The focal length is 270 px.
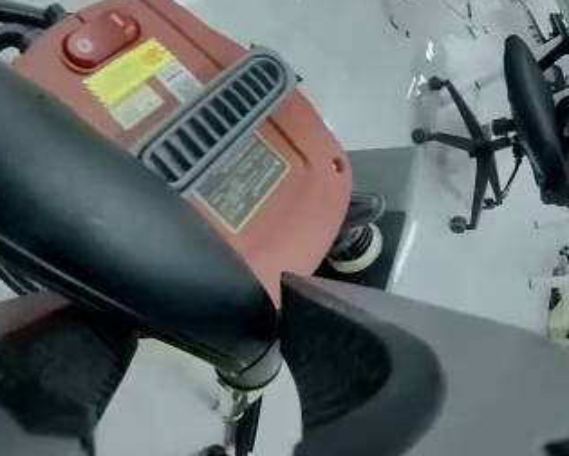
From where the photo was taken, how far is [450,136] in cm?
97.7

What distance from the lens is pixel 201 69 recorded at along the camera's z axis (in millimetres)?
154

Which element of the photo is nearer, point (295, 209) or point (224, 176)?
point (224, 176)

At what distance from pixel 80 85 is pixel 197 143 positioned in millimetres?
93

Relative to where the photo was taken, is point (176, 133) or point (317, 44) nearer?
point (176, 133)

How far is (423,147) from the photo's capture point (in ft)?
3.447

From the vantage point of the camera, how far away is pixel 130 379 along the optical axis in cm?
50.2

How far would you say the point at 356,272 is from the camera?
285 mm

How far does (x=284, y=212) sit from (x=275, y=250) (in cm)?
2.4

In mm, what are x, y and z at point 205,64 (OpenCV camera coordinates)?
(-50, -109, 156)

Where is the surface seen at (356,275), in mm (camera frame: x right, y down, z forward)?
(70, 47, 283)

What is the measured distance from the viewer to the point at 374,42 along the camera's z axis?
983 millimetres

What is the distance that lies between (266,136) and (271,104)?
0.040 metres

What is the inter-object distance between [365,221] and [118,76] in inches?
8.42

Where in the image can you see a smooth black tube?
(9,189)

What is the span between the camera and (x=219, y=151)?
11.8cm

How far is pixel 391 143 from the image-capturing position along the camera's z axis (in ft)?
3.073

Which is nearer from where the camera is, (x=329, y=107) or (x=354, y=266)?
(x=354, y=266)
